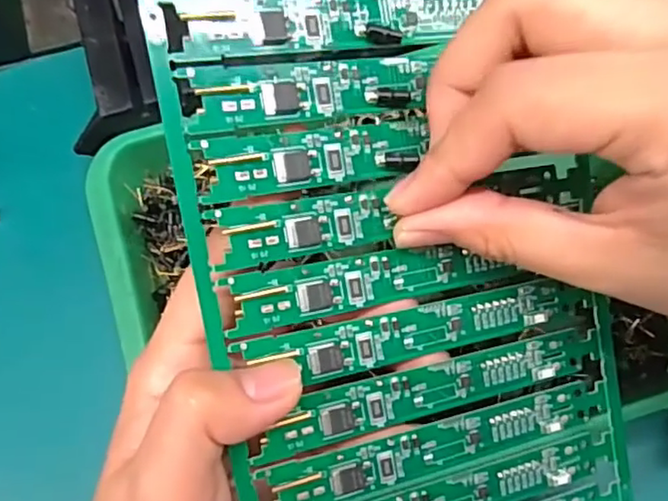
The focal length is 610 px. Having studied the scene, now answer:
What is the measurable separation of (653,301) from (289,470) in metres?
0.099

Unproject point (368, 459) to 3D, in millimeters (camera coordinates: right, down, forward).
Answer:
(9, 57, 162)

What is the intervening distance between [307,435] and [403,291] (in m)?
0.046

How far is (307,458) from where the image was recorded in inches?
6.20

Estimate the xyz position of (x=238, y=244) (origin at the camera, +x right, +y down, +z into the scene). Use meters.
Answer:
(-0.024, -0.001, 0.154)

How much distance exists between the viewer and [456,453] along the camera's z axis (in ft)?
0.555

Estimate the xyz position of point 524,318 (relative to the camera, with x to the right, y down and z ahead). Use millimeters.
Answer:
(57, 20, 178)

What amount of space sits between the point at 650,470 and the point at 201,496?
17.9 cm

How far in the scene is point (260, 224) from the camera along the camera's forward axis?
0.511ft

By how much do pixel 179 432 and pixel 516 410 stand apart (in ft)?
0.322

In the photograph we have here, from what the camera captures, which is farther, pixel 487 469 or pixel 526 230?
pixel 487 469

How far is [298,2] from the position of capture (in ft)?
0.524

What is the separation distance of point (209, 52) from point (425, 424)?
112 mm

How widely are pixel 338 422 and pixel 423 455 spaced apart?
27mm

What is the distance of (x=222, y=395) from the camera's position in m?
0.136

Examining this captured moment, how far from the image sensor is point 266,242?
156 millimetres

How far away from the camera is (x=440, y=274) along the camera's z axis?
6.70 inches

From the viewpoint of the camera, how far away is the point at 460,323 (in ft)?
0.563

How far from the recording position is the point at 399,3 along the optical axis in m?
0.167
